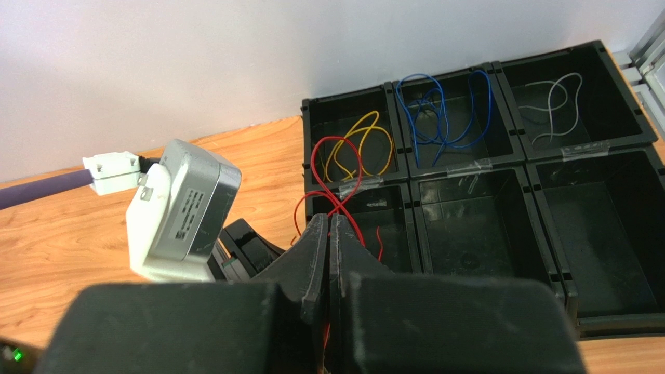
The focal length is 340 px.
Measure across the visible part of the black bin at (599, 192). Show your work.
True span ≈ 17.4 cm
Opposite edges: (594, 157), (618, 334)
Span in pixels = √((618 − 594)² + (334 − 157)²) = 179 px
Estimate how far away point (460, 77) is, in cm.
45.2
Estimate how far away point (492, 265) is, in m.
0.392
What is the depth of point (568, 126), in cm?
42.9
